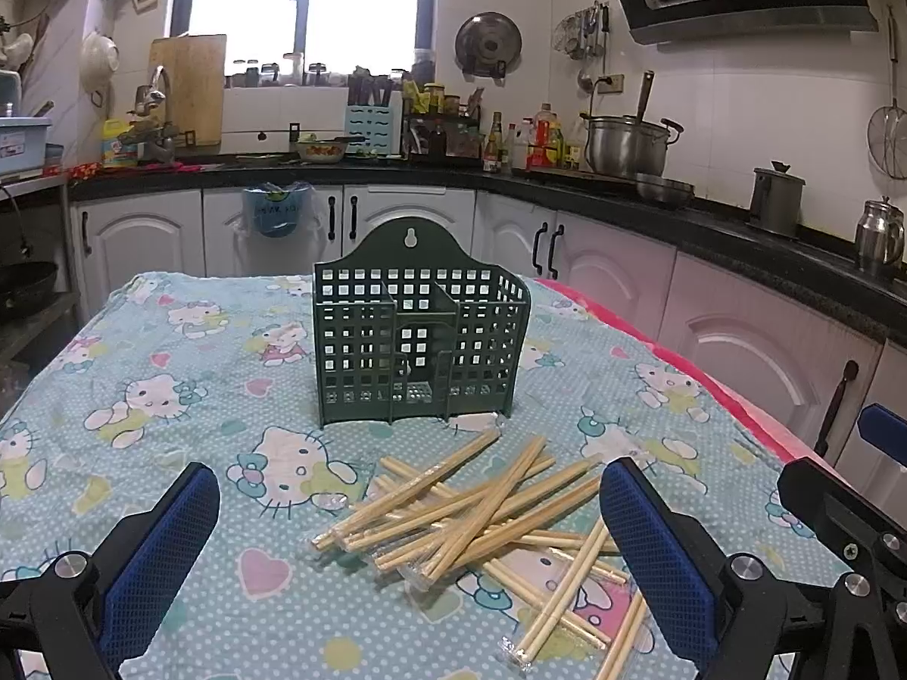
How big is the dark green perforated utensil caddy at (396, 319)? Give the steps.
Actual size ≈ 17.6 cm
Edge pixels: (314, 322), (528, 315)
Size in the image = √((528 − 314)² + (322 − 315)²) = 214 px
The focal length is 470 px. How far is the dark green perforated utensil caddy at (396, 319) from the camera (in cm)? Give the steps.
Depth = focal length × actual size ÷ size in the image = 470 × 17.6 ÷ 214 = 38.7 cm
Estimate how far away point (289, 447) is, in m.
0.351
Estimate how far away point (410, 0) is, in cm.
166.2
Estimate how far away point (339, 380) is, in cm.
37.5
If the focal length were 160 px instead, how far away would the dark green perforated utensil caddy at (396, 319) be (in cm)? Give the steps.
Depth = focal length × actual size ÷ size in the image = 160 × 17.6 ÷ 214 = 13.2 cm
